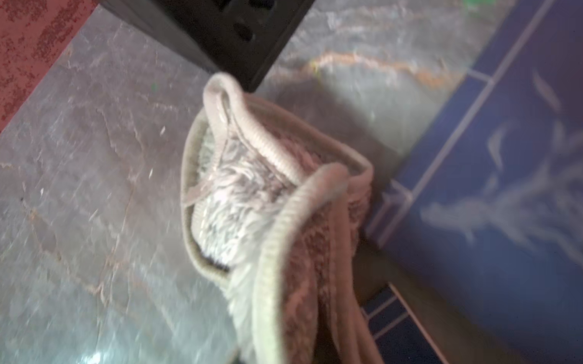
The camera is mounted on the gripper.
Report the depth value at pixel (x=325, y=86). [mm] Answer in JSON.
Answer: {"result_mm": 140}
Camera-to-pixel (x=533, y=17) range, in mm? Answer in JSON.
Answer: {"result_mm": 94}
Tell me the distance from the viewpoint to pixel (x=140, y=351). [mm] Answer in JSON.
Answer: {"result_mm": 144}
What's the camera depth reading for pixel (x=328, y=0), in mm? Answer in JSON.
Answer: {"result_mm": 156}
Pixel (x=263, y=206) or pixel (x=67, y=83): which one is nearer the camera? Answer in JSON.
Answer: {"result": "pixel (x=263, y=206)"}
does pixel (x=295, y=88) sit further than 200 millimetres away from the lens
Answer in JSON.
Answer: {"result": false}
Work out how far pixel (x=67, y=83) is from pixel (x=328, y=0). [mm] Answer in JSON.
Answer: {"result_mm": 303}
